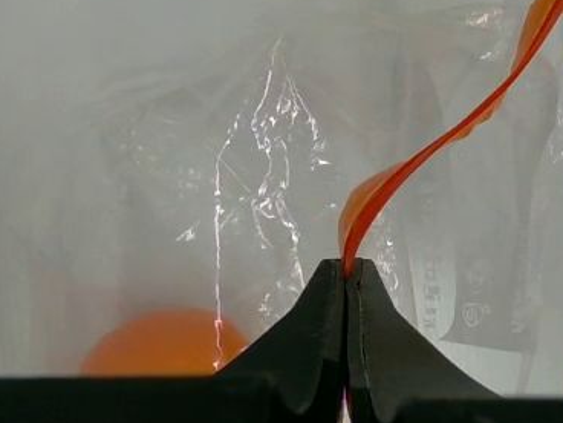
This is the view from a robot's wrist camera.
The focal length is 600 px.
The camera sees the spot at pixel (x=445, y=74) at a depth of 0.363 metres.
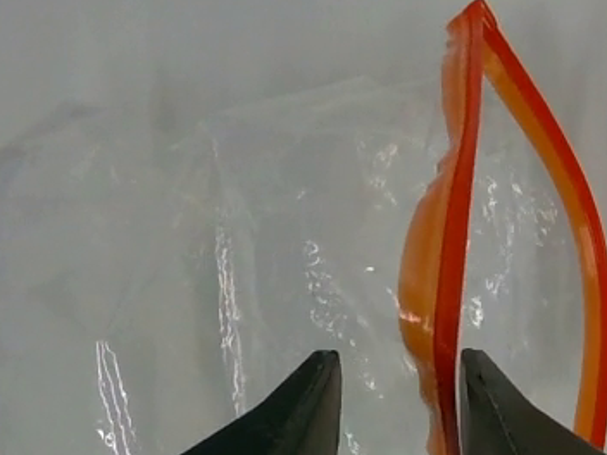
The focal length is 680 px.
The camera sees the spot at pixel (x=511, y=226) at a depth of 0.265 metres.
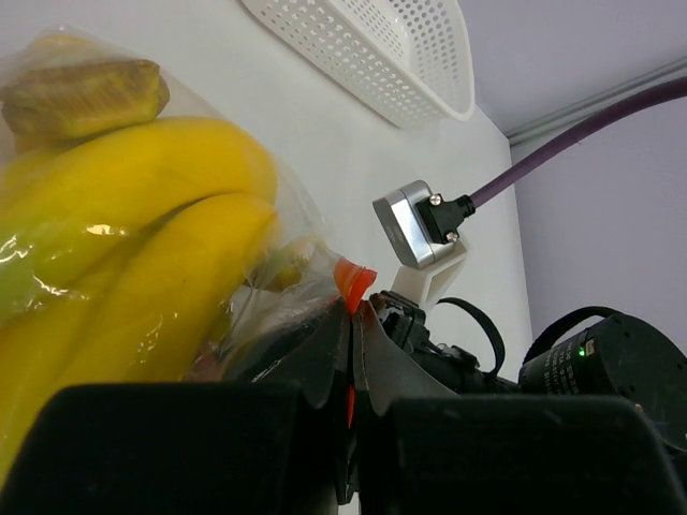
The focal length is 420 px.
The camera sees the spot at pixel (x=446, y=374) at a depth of 0.213 metres.
